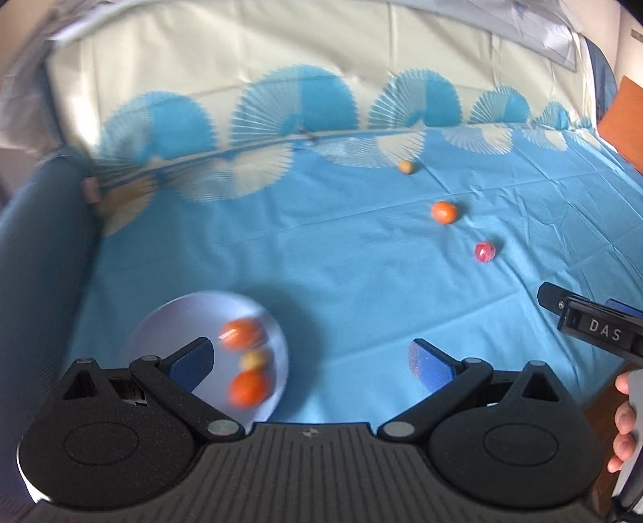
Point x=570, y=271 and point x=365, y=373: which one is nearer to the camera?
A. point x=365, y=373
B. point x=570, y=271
A

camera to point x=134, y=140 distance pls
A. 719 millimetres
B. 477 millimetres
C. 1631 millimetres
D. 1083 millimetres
B

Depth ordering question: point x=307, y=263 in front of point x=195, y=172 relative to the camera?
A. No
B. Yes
B

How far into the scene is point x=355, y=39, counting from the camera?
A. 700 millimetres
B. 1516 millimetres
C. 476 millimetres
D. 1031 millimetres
C

